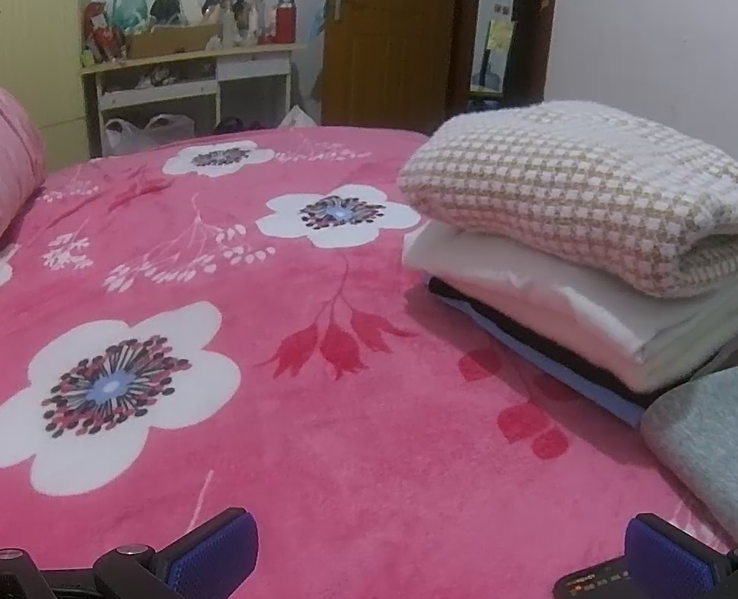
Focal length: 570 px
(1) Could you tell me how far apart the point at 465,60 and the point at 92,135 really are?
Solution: Approx. 5.6 feet.
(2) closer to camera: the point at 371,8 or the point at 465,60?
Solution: The point at 371,8.
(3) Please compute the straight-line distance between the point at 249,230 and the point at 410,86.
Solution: Approx. 6.3 feet.
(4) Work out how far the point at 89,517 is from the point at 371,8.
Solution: Approx. 7.3 feet.
